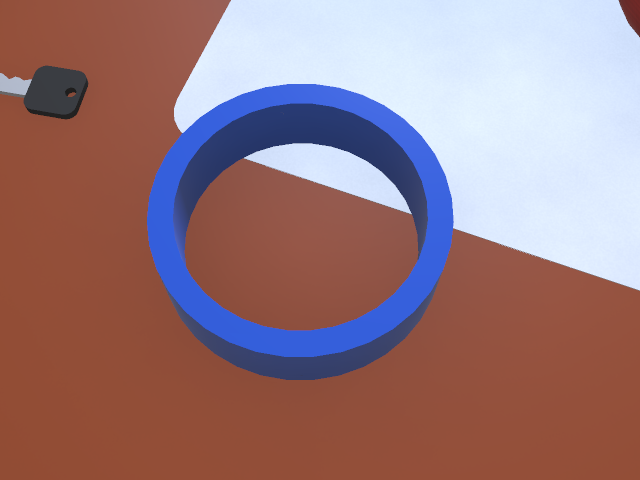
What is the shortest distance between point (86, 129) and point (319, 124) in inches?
3.24

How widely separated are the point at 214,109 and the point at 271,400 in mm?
92

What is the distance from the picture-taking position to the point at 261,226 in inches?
10.40

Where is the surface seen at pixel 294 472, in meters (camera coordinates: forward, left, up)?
(0.231, 0.007, -0.067)

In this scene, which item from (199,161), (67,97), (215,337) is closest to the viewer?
(215,337)

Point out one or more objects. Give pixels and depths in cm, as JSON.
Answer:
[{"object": "key", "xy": [49, 91], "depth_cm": 28.3}]

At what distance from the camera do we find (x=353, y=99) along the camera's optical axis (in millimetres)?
256

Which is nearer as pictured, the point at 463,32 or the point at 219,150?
the point at 219,150

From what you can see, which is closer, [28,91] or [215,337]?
[215,337]

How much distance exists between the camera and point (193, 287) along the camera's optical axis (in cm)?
22.9

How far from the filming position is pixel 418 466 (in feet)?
0.761

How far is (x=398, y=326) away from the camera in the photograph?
22.6 cm

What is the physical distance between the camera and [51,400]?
0.239 meters

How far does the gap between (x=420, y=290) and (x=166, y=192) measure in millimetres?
81

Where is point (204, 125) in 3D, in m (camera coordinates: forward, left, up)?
(0.252, 0.036, 0.036)

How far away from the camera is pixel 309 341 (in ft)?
0.729

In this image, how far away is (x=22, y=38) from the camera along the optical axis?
296mm
